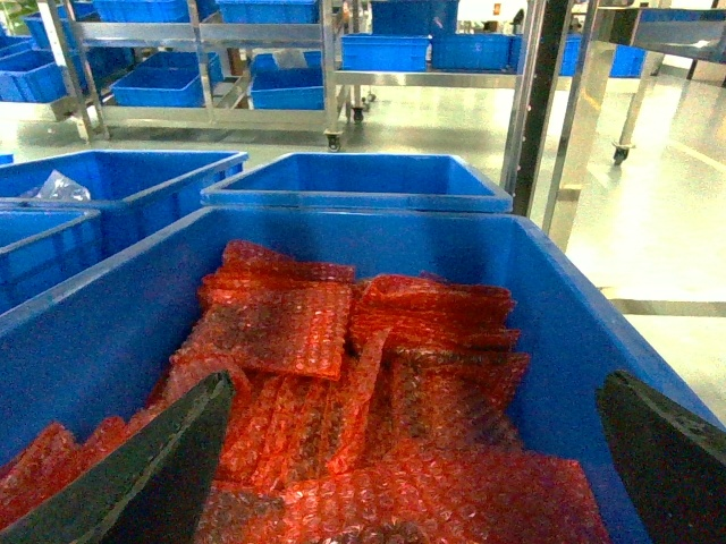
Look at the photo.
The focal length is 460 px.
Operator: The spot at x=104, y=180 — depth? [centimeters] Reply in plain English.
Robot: The spot at x=104, y=180 appears at a camera distance of 95.4 cm.
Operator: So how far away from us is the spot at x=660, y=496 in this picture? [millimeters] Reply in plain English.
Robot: The camera sees the spot at x=660, y=496 at a depth of 82 mm.
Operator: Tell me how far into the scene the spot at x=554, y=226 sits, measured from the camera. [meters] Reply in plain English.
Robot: Relative to the camera, the spot at x=554, y=226 sits at a depth of 0.773 m.
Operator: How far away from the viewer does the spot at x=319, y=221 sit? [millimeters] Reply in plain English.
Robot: Looking through the camera, the spot at x=319, y=221 is about 488 mm away.
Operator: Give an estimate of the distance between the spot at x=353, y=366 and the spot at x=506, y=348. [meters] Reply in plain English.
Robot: Measured point to point, the spot at x=353, y=366 and the spot at x=506, y=348 are 0.134 m apart.
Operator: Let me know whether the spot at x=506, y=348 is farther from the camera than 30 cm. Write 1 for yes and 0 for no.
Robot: 1
